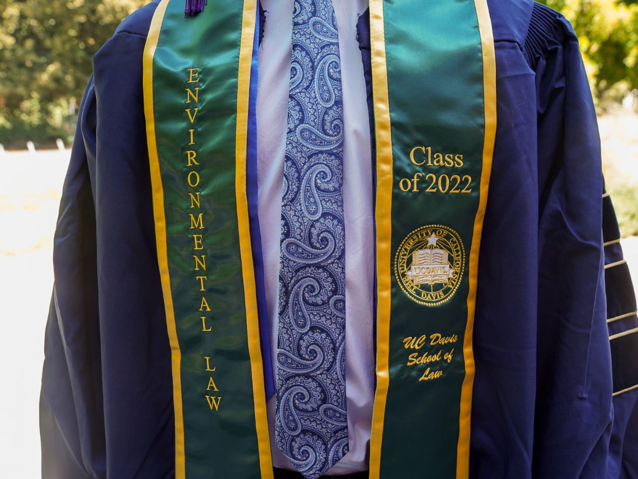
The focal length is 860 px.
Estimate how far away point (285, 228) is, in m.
0.877
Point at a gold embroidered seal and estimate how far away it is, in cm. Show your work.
Location: (430, 264)
Edge pixels: (420, 303), (440, 225)
Apparent span = √((440 - 420)² + (303 - 225)²) = 81 px
Real span ≈ 8.5 cm
Distance from the camera = focal length · real span / apparent span = 860 · 8.5 / 81 = 90.2 cm
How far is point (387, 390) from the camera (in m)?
0.888
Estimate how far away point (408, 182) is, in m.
0.888
